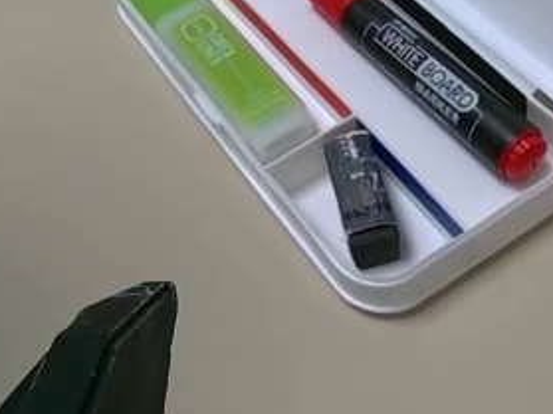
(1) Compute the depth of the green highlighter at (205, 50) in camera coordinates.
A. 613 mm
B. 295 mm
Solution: B. 295 mm
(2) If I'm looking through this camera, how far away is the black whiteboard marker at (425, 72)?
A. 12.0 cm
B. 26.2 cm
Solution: B. 26.2 cm
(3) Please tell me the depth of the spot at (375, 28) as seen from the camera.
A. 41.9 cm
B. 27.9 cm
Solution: B. 27.9 cm
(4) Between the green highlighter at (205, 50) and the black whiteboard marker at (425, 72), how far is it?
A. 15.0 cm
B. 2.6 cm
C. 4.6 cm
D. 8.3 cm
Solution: D. 8.3 cm
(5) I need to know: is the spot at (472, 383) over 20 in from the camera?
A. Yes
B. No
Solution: B. No
